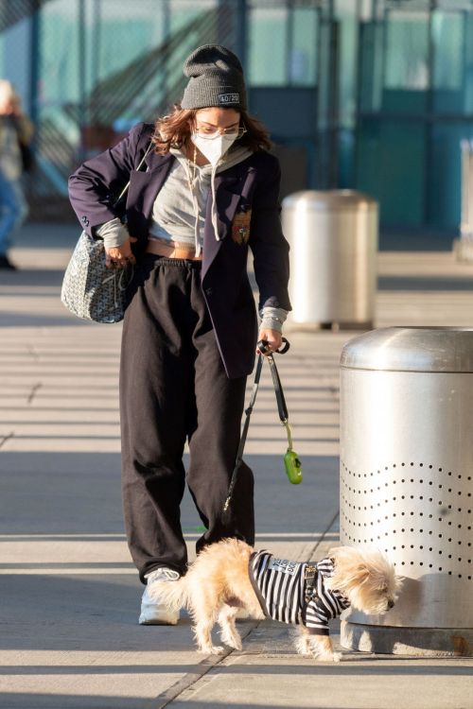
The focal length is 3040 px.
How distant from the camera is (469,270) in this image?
4100 cm

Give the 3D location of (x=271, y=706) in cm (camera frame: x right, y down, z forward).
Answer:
(9, 95, 819)

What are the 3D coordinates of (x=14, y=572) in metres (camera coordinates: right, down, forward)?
(-0.82, 0.81, 11.27)

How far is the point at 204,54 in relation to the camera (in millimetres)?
10109

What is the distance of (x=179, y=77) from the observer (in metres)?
62.0

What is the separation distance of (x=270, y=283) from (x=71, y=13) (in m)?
52.9

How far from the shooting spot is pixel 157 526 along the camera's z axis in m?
10.1

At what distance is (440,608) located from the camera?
9.17 meters

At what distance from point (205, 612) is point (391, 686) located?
88 cm

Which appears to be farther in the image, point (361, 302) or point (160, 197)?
point (361, 302)

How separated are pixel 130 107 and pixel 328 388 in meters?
41.4

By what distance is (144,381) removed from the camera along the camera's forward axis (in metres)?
10.1

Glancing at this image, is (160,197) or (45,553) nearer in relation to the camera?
(160,197)

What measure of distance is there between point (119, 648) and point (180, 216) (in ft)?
5.01

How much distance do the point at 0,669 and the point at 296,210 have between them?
59.3ft

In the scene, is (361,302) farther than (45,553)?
Yes

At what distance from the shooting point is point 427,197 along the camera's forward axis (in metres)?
60.2

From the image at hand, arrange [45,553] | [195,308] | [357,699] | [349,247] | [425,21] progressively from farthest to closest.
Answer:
1. [425,21]
2. [349,247]
3. [45,553]
4. [195,308]
5. [357,699]

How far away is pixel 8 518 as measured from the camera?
42.8ft

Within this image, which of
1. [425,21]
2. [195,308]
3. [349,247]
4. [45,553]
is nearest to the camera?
[195,308]

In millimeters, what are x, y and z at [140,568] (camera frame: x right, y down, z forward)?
(-321, 716, 10156)

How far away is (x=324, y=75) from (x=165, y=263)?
56.0 m

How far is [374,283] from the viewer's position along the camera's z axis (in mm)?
26906
